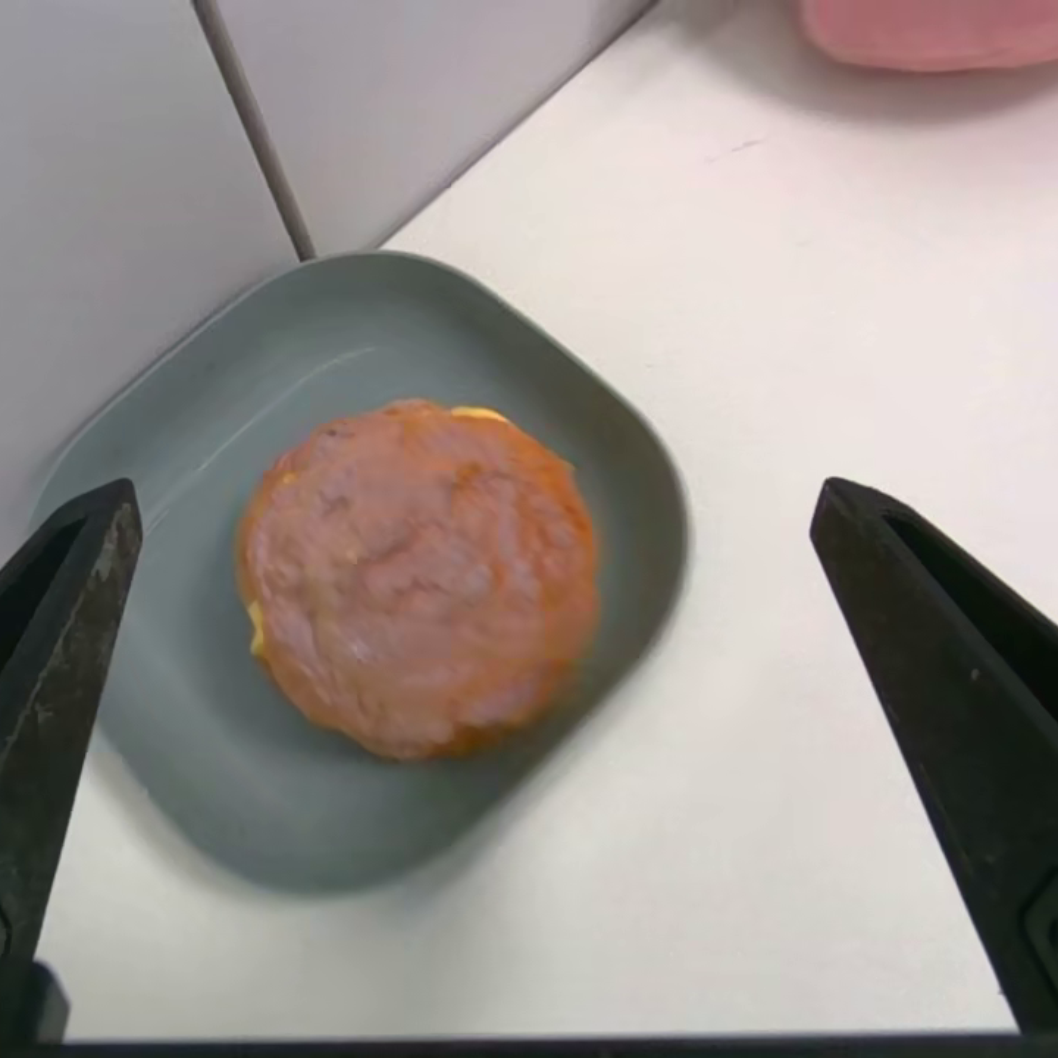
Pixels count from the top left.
### Say the depth of the grey-blue dish. Use millimeters. A rough figure will do. Number only.
216

### What does the golden-brown cream puff measure across, in millimeters? A rough figure will do. Number only.
71

### depth of the golden-brown cream puff
Use millimeters. A rough figure will do. Number only.
182

